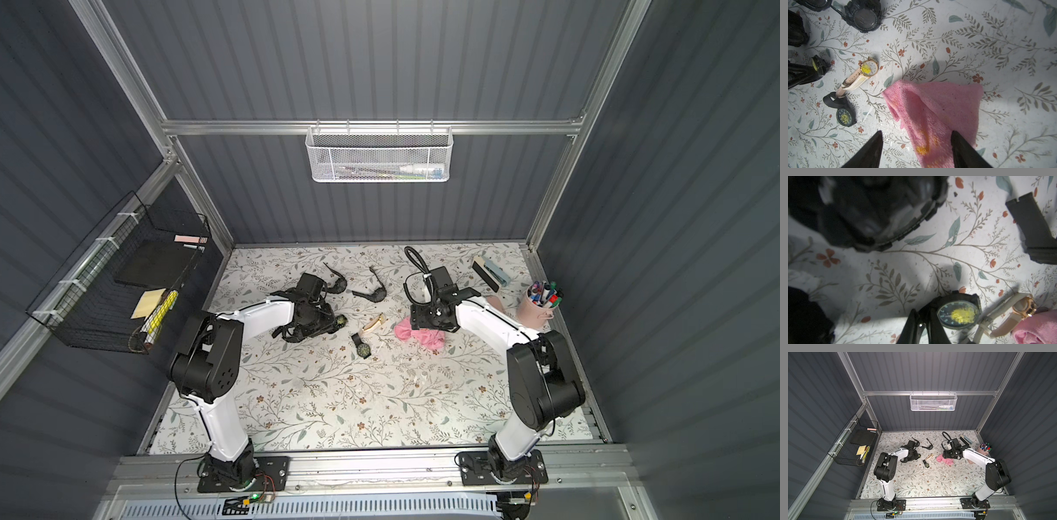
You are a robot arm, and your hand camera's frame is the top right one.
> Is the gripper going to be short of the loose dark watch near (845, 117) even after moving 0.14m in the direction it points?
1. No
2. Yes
1
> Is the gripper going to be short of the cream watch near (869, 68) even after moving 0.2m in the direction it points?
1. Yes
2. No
2
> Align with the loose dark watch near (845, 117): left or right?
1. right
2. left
2
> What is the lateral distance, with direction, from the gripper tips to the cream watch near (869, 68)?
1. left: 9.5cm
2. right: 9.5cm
1
